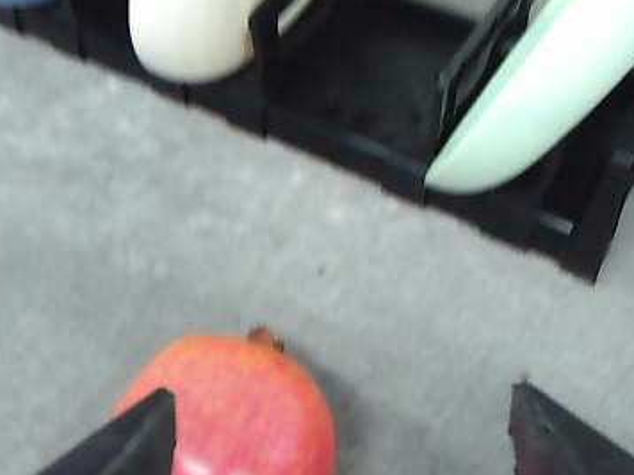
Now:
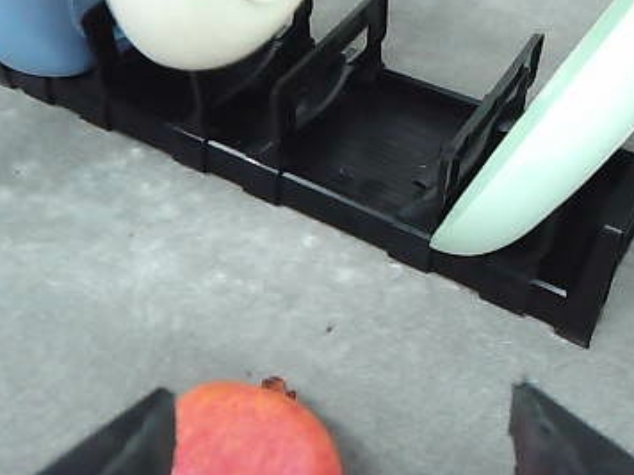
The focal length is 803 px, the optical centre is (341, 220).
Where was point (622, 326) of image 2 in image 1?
[632, 260]
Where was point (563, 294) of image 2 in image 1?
[569, 230]
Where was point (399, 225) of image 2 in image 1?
[393, 158]
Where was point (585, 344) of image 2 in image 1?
[592, 279]
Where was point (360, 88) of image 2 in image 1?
[351, 7]
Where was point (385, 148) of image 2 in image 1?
[378, 74]
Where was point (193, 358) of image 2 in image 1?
[178, 305]
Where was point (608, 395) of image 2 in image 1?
[615, 335]
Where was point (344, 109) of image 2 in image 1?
[334, 32]
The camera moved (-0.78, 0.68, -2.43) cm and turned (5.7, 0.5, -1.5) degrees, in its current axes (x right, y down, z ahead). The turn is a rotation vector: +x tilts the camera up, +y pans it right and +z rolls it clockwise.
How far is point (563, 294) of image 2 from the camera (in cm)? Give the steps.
In image 1: (569, 230)
Lens distortion: small
Without the rotation = (569, 230) rotated by (-5.7, -0.5, 1.5) degrees = (562, 316)
Disparity in y = 316 − 294 = 22 px
Pixels from centre = 316 − 220 = 96 px
Depth = (focal length × move down − pixels from centre × move ahead) ÷ disparity = (803 × 0.68 − 96 × (-2.43)) ÷ 22 = (546.04 − (-233.28)) ÷ 22 = 779.32 ÷ 22 = 35.4 cm
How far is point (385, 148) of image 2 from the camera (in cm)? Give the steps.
In image 1: (378, 74)
Lens distortion: small
Without the rotation = (378, 74) rotated by (-5.7, -0.5, 1.5) degrees = (373, 156)
Disparity in x = 373 − 385 = -12 px
Pixels from centre = 373 − 341 = 32 px
Depth = (focal length × move right − pixels from centre × move ahead) ÷ disparity = (803 × (-0.78) − 32 × (-2.43)) ÷ (-12) = (-626.34 − (-77.76)) ÷ (-12) = -548.58 ÷ (-12) = 45.7 cm
